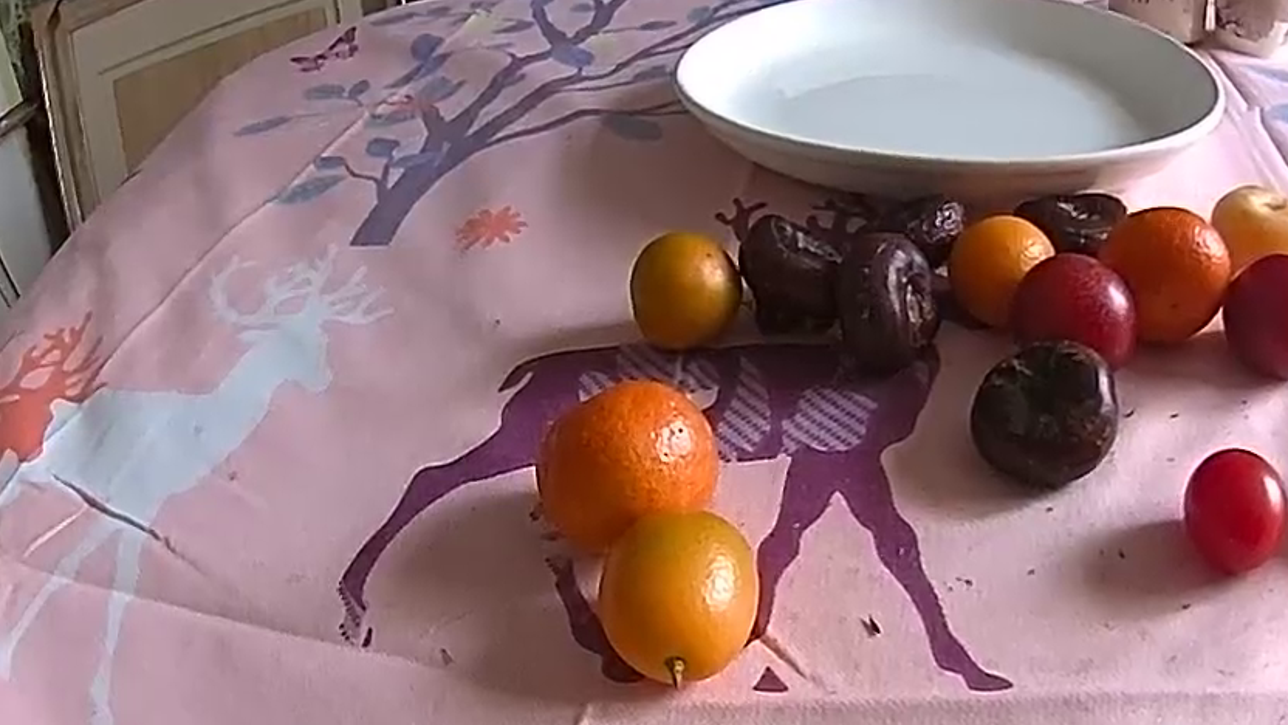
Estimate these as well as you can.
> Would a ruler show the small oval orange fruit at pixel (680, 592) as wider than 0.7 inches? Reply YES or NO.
YES
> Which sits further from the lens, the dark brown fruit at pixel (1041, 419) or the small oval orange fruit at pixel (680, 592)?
dark brown fruit
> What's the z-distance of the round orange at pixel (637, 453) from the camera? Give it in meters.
0.222
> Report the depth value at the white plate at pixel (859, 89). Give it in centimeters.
45.3
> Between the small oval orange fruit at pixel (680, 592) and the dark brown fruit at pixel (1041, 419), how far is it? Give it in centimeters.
10.9
